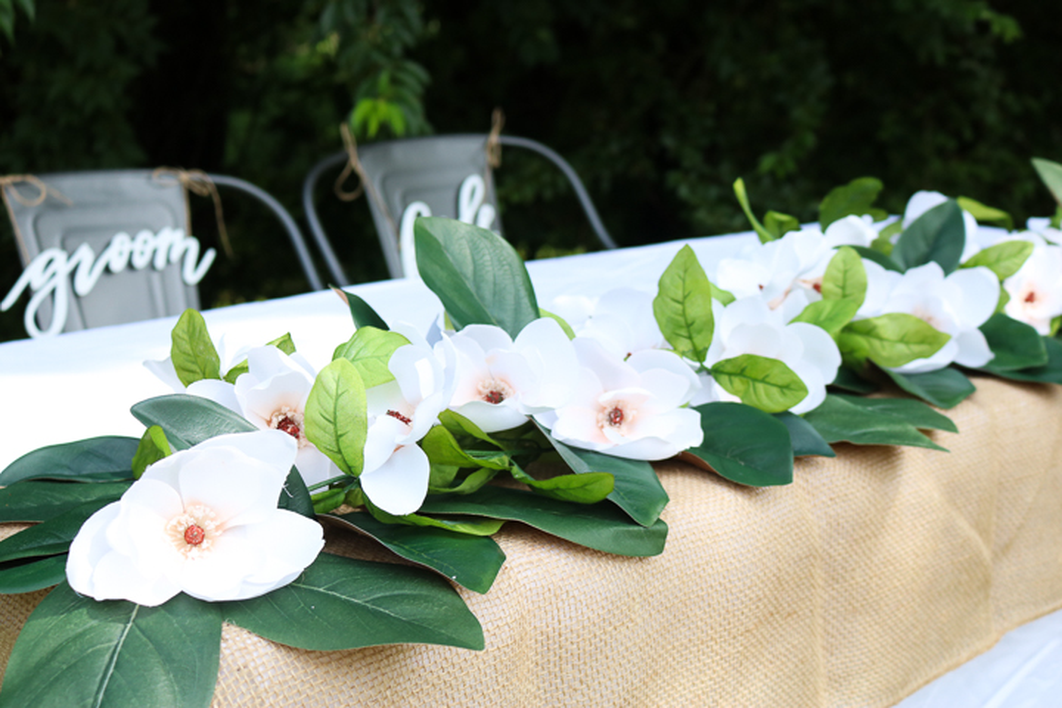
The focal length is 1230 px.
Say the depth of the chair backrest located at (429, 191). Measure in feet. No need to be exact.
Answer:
6 ft.
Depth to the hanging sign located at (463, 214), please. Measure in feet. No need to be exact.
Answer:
6 ft.
